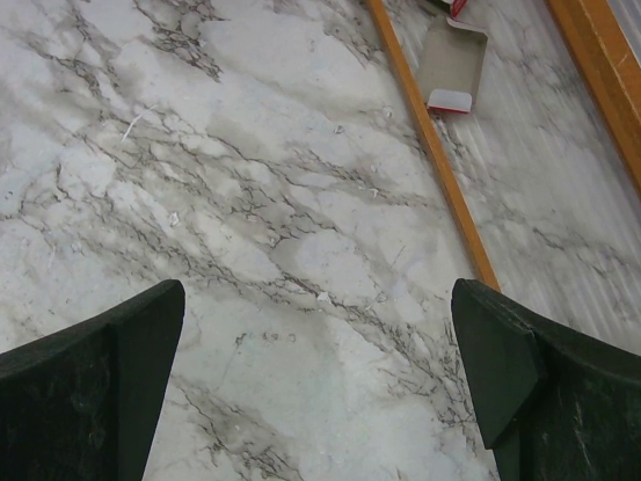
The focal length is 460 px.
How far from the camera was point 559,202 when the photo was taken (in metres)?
0.37

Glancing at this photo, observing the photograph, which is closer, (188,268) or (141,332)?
(141,332)

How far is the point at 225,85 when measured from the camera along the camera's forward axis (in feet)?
1.19

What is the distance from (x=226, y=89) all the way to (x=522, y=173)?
0.826ft

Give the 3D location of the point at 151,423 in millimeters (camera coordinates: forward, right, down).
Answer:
(124, -45, 49)

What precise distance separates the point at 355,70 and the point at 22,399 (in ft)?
1.17

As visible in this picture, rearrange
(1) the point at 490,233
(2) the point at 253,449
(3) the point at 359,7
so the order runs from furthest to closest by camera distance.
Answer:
(3) the point at 359,7
(1) the point at 490,233
(2) the point at 253,449

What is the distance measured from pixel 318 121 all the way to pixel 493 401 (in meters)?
0.29

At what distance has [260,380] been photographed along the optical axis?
0.32 metres

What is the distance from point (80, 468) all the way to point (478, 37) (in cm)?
39.6

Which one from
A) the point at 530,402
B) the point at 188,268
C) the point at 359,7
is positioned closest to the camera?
the point at 530,402

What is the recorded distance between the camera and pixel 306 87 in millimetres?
370

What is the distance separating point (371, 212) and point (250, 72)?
0.490 feet

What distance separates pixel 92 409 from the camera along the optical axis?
0.308 ft

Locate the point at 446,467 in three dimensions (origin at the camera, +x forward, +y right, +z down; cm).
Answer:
(32.0, 8.9, 16.0)

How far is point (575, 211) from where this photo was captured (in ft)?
1.22

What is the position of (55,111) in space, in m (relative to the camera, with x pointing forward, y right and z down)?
(0.344, -0.198, -0.096)

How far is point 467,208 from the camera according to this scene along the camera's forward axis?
0.33m

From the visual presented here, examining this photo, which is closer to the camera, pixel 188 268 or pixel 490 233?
pixel 188 268

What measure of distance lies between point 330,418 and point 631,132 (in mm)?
251

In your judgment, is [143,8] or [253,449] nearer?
[253,449]

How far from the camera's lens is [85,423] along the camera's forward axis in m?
0.09

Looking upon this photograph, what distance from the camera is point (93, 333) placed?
0.10 metres
